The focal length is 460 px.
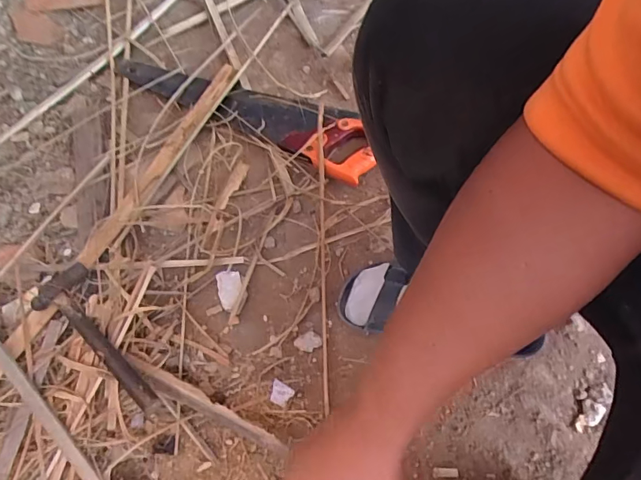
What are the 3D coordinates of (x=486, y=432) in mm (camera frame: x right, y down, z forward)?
(213, 248, 589)

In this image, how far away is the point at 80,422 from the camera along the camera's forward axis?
54.9cm

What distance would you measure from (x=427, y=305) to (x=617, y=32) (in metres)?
0.174

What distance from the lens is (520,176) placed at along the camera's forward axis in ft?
0.837

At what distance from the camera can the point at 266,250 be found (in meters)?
0.694

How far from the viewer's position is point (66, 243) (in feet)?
2.302

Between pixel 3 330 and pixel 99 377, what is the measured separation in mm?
166

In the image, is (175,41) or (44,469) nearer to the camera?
(44,469)

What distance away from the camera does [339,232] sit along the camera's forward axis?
70.6cm

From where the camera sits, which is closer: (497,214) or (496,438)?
(497,214)

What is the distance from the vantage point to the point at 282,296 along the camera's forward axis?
667 millimetres

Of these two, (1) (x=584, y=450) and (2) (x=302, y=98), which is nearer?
(1) (x=584, y=450)

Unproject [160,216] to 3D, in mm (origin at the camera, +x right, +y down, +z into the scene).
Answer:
(-243, -36, 699)

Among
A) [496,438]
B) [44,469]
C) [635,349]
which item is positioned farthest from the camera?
[496,438]

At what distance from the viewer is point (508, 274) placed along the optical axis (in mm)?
265

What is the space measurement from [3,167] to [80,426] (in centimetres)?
46.4

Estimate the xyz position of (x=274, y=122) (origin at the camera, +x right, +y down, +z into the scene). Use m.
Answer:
(-0.078, -0.200, 0.779)

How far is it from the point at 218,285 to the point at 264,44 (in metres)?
0.501

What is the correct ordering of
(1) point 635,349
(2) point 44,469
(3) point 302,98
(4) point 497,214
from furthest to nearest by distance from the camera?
(3) point 302,98
(2) point 44,469
(1) point 635,349
(4) point 497,214

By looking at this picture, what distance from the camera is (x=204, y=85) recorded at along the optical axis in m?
0.837

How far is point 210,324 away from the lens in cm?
65.2

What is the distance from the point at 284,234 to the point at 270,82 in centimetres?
29.8

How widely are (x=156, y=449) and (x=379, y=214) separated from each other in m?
0.445
